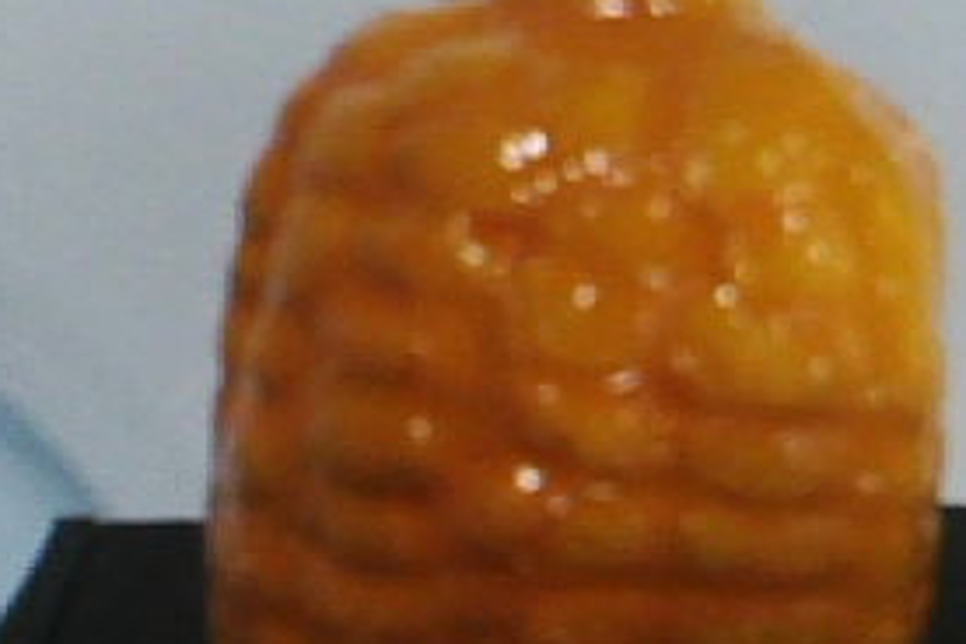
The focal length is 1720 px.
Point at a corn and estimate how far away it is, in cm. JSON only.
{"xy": [582, 425], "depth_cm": 8.3}
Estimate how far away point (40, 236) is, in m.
0.265
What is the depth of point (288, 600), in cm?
8.8
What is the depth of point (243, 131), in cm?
26.8
